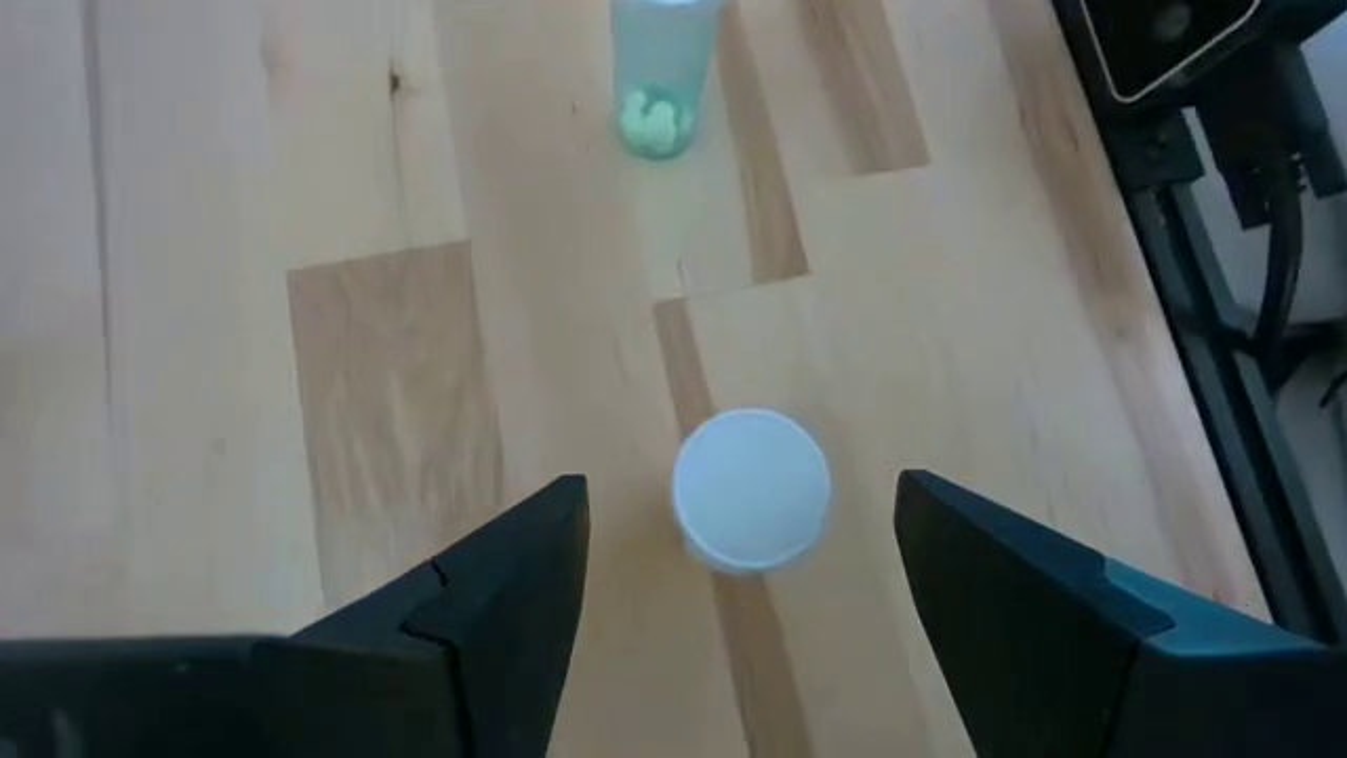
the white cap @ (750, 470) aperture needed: 27 mm
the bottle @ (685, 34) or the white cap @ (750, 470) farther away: The bottle
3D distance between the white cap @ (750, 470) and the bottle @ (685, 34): 93 mm
